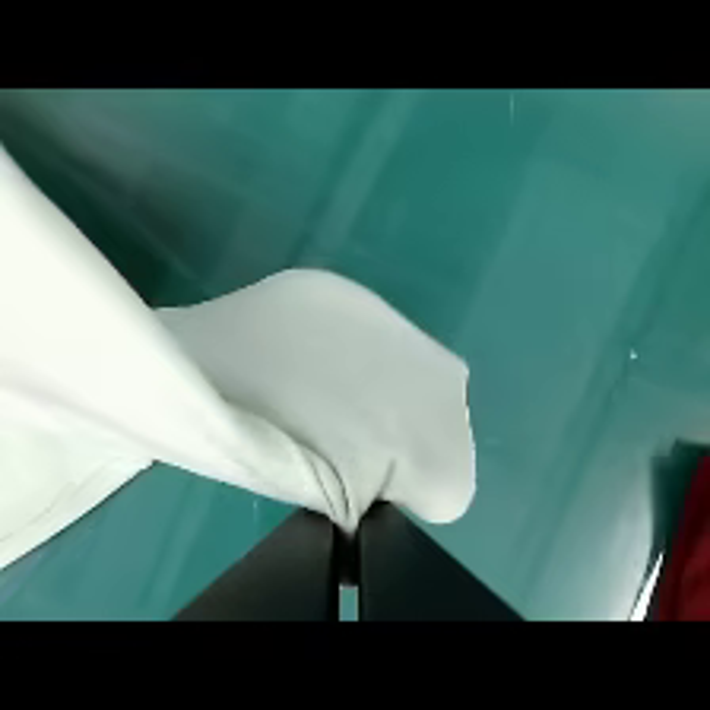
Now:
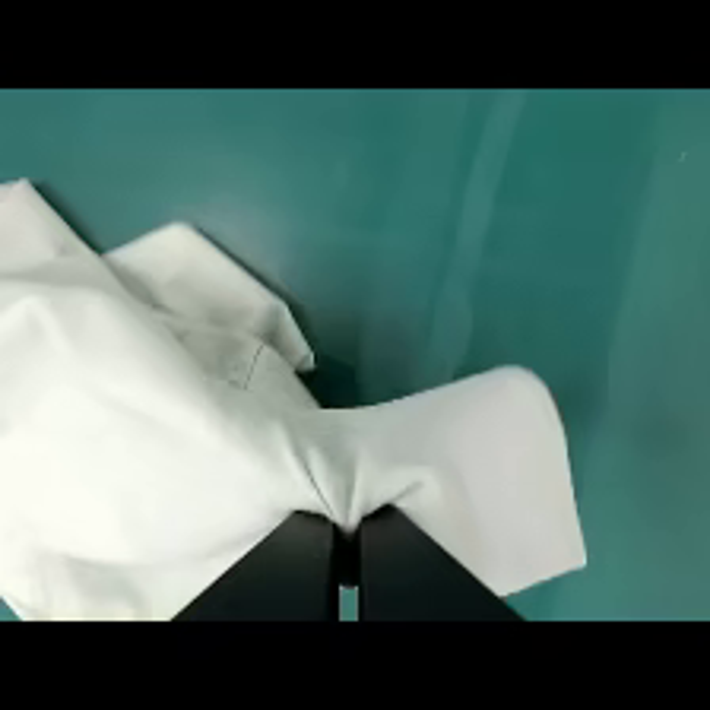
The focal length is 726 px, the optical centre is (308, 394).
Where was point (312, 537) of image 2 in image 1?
on the gripper
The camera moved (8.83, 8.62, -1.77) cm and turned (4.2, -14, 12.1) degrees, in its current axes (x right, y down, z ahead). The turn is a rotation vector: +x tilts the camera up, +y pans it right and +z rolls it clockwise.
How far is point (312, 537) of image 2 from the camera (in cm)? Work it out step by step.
In image 1: it moves with the camera, so can't triangulate
Estimated depth ≈ 13.4 cm
